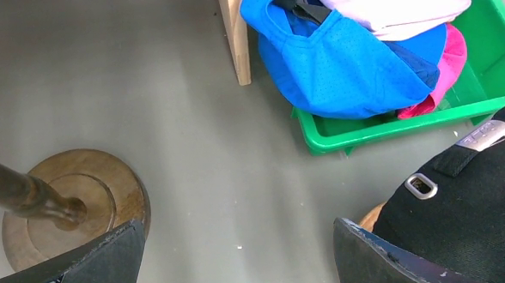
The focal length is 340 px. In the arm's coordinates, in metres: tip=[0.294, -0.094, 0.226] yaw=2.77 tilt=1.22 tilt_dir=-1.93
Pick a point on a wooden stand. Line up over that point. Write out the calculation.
Wooden stand: at (80, 194)
Spot straight below the gripper: (246, 272)
Offset right in the image: about -0.172 m
Offset up in the image: about 0.076 m
Image right, in the arm's axes = (cos(yaw), sin(yaw)) = (cos(2.77), sin(2.77)) = (-0.932, 0.363)
Image up, in the arm's axes = (-sin(yaw), cos(yaw)) = (-0.363, -0.932)
Move = offset right * image right + offset up * image up = -0.172 * (-0.932, 0.363) + 0.076 * (-0.363, -0.932) = (0.133, -0.133) m
Target = tip + move = (0.294, -0.094) + (0.133, -0.133) = (0.427, -0.227) m
Distance to move = sqrt(0.133^2 + (-0.133)^2) = 0.188 m
Lined up before the move (within 0.02 m)? 0.188 >= 0.02, so no
